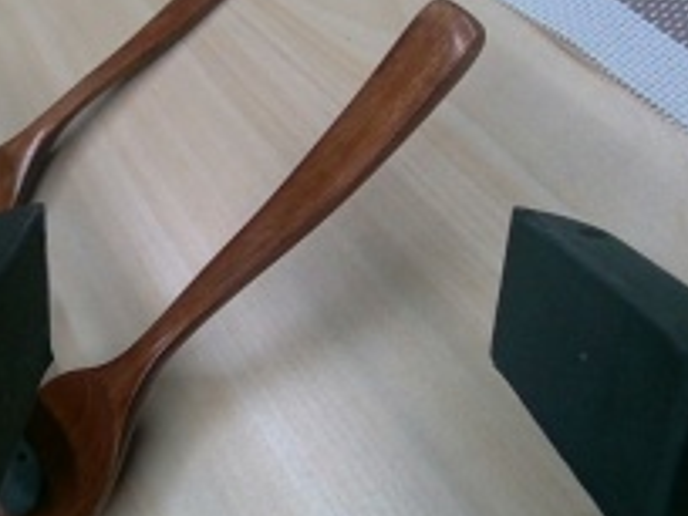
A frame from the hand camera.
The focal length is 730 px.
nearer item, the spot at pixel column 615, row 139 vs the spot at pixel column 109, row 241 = The spot at pixel column 615, row 139
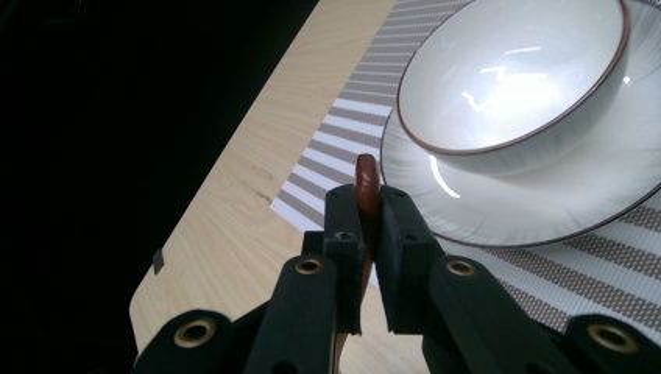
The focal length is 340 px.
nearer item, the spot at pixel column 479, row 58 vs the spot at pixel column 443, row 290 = The spot at pixel column 443, row 290
